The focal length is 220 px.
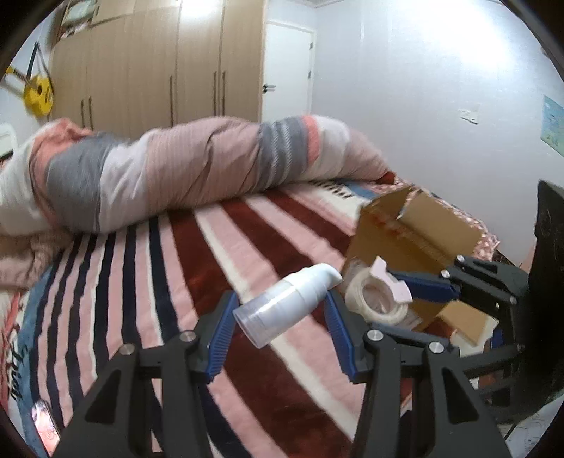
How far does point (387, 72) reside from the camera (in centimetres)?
155.5

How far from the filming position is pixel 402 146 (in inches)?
71.42

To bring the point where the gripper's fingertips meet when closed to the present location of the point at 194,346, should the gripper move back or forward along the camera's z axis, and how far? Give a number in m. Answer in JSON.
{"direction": "back", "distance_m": 0.059}

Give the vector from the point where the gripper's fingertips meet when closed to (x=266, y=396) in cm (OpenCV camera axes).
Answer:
(-1.8, 16.1, 8.4)

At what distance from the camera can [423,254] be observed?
18.4 centimetres

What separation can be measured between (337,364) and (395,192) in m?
0.256

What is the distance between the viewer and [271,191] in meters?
0.681

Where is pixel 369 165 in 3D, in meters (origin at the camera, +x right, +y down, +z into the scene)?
(0.331, -0.273, 0.732)

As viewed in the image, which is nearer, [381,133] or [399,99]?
[399,99]

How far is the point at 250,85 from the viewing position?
1747mm

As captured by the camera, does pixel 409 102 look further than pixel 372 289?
Yes

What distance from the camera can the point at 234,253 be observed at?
43.1 cm

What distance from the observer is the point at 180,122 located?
162.3cm

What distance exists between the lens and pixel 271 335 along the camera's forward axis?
0.097 meters

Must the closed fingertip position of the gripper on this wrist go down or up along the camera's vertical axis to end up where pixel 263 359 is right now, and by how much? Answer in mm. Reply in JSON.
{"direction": "down", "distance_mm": 129}

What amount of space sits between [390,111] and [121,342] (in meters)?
2.547

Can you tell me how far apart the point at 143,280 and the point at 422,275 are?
17.43 inches

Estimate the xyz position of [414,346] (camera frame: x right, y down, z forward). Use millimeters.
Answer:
(69, 56, 86)

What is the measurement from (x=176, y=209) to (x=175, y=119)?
1535 mm

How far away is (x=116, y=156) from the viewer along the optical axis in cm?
40.1

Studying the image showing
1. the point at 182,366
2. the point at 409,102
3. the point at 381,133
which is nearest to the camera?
the point at 182,366

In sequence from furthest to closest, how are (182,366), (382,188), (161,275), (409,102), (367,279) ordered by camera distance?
(409,102), (382,188), (161,275), (367,279), (182,366)

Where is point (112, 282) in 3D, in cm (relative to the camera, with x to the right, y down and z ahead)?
(-35.3, 9.3, 34.3)

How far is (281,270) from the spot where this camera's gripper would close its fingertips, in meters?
0.258

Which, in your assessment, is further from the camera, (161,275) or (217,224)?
(217,224)

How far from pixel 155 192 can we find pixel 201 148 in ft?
0.534

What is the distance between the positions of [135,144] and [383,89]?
7.729 ft
